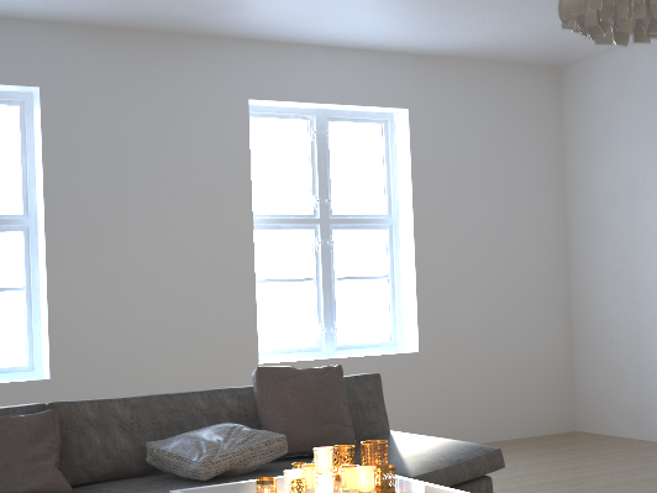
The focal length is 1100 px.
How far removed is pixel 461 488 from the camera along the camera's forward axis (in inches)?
161

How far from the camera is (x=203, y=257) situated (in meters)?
6.98

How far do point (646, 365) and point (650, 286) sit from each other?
0.56m

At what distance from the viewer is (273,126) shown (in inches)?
296

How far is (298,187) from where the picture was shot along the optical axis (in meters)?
7.58

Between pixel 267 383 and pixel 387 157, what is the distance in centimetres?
361

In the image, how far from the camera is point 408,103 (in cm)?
772

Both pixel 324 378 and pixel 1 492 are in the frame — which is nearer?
pixel 1 492

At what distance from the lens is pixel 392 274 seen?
7836mm

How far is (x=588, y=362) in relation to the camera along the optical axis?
26.5ft

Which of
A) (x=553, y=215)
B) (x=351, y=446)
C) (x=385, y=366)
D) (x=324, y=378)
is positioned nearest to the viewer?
(x=351, y=446)

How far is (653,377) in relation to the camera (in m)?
7.44

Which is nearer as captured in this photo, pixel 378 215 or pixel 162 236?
pixel 162 236

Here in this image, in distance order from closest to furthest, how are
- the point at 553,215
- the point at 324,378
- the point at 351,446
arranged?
the point at 351,446 → the point at 324,378 → the point at 553,215

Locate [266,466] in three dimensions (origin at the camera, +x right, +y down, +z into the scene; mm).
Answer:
(-243, 865, 4318)

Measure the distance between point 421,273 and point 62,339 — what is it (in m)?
2.51

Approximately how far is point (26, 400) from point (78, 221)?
1.09m

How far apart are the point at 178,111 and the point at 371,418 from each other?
2.91 meters

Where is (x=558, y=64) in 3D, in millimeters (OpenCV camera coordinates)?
(1747, -1378, 8236)

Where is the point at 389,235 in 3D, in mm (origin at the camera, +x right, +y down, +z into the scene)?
(440, -79, 7846)

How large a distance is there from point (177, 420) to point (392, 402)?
10.7ft

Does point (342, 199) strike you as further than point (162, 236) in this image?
Yes

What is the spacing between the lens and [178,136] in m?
6.96
